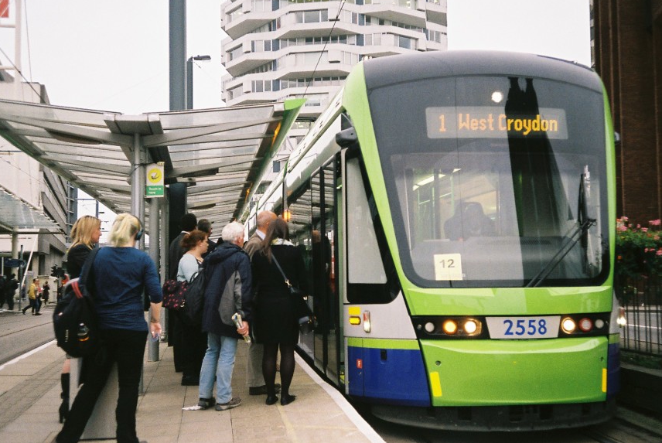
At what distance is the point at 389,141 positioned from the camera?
23.1 ft

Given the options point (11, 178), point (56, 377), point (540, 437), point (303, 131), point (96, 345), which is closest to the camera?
point (96, 345)

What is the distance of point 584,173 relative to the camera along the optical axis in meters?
7.04

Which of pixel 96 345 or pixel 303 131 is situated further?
pixel 303 131

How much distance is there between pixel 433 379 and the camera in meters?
6.47

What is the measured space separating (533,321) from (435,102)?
213 centimetres

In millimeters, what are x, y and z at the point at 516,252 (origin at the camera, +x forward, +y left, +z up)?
(6698, -1570, -262)

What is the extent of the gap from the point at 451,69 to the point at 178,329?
179 inches

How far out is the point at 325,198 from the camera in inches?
339

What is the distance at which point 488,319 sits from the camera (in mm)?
6505

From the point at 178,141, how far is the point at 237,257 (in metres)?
3.83

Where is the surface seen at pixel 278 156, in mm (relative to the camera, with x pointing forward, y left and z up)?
(73961, 4855, 6044)

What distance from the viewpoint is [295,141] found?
72.1 meters

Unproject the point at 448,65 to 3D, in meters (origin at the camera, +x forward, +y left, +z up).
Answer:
(7.38, -1.10, 1.45)

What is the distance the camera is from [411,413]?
21.9ft

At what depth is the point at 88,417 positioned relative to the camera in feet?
19.4

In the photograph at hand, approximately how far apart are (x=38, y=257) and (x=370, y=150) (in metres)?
61.5

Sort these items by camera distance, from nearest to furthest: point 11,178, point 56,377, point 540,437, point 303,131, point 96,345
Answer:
point 96,345 → point 540,437 → point 56,377 → point 11,178 → point 303,131

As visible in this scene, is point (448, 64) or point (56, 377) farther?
point (56, 377)

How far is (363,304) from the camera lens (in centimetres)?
703

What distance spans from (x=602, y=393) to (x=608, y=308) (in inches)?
28.6

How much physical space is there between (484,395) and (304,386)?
261cm
